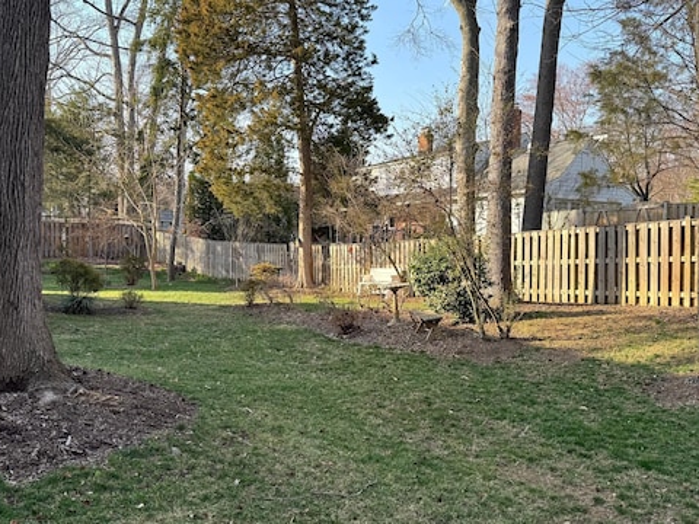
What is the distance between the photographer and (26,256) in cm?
449

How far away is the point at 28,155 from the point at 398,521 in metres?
3.66

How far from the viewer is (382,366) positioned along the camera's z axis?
7.06 m

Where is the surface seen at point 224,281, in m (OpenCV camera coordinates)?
(-4.44, 0.70, 21.64)

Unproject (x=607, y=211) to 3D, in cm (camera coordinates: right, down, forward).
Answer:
(698, -136, 1589)

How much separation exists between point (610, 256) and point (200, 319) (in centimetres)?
736

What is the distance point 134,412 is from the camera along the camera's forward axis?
4421mm

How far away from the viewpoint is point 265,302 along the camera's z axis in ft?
44.9

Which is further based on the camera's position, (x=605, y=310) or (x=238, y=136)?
(x=238, y=136)

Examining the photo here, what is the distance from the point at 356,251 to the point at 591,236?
25.4 feet

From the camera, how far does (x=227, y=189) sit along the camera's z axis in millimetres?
17758

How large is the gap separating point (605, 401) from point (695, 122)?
3696 millimetres

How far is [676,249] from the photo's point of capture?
28.4ft

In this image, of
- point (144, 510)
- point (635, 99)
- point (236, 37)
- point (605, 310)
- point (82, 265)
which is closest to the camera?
point (144, 510)

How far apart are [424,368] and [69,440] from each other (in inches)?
159

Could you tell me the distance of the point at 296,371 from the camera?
22.5ft

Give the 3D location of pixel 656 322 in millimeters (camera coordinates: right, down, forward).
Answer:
(4128, 814, 7897)

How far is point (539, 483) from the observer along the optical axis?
11.9ft

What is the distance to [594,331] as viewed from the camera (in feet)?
26.1

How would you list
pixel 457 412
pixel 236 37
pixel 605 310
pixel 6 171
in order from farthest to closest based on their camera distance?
pixel 236 37 > pixel 605 310 > pixel 457 412 > pixel 6 171

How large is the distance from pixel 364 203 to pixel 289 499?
12.5 meters

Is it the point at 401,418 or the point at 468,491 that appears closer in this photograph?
the point at 468,491

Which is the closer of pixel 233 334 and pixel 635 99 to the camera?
pixel 635 99
